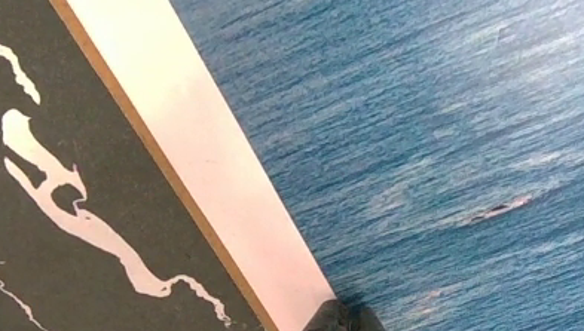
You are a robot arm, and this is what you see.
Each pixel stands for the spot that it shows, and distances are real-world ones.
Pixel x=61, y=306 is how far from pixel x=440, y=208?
9.3 centimetres.

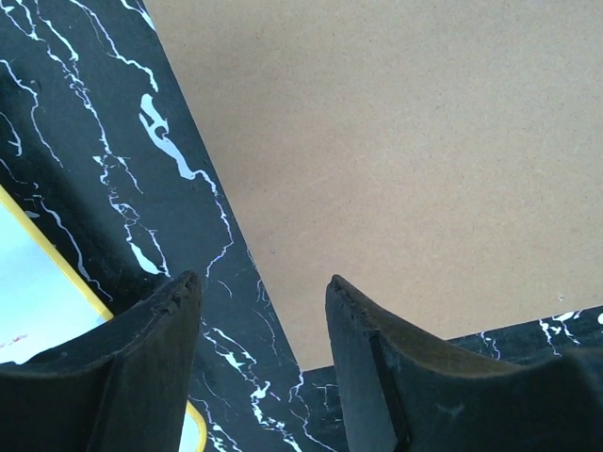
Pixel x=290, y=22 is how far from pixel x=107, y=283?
19.8 centimetres.

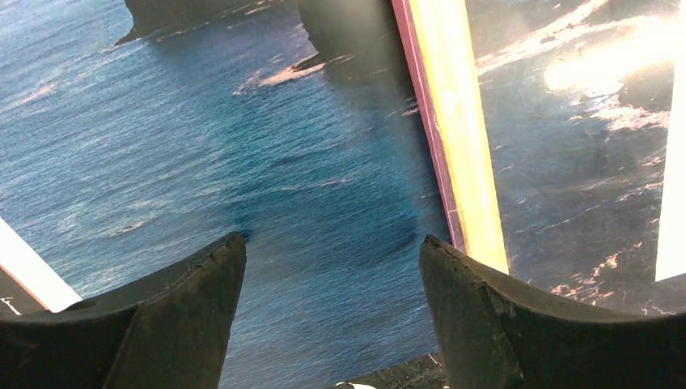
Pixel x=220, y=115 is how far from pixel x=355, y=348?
13.9 centimetres.

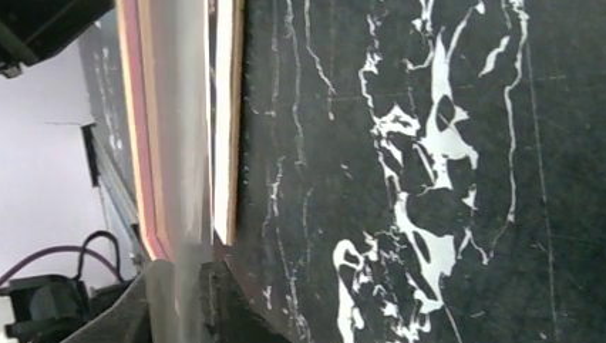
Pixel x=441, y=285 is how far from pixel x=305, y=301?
10.2 centimetres.

